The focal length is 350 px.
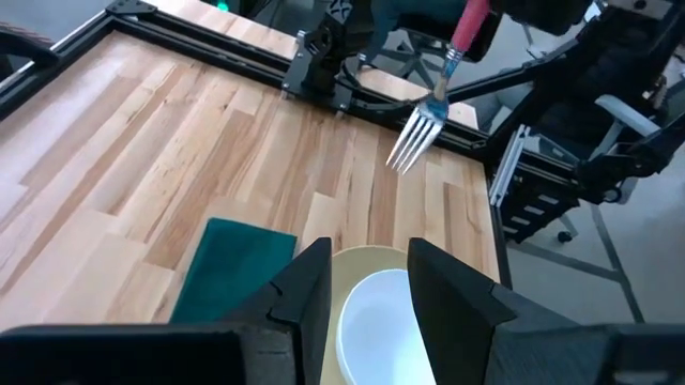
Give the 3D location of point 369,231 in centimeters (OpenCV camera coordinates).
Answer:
(3.7, 5.4, 52.1)

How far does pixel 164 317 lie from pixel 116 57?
444mm

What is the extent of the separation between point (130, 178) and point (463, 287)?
1.597 ft

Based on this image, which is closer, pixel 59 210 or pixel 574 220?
pixel 59 210

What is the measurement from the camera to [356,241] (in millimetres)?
503

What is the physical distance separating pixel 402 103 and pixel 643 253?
2.407 metres

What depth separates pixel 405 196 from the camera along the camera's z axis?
58.7 cm

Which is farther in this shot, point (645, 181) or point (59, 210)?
point (645, 181)

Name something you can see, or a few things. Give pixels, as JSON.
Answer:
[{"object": "pink-handled fork", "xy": [439, 90]}]

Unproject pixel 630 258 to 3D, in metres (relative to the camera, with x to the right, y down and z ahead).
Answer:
(1.754, 0.385, 2.102)

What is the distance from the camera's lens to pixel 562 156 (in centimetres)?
151.3

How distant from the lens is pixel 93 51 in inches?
21.78

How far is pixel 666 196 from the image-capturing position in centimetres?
270.6

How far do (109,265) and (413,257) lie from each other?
0.404 m

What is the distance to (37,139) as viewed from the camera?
43.9cm

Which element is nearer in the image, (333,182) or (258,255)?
(258,255)

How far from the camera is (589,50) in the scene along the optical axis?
505 millimetres

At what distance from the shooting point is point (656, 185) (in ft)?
9.066
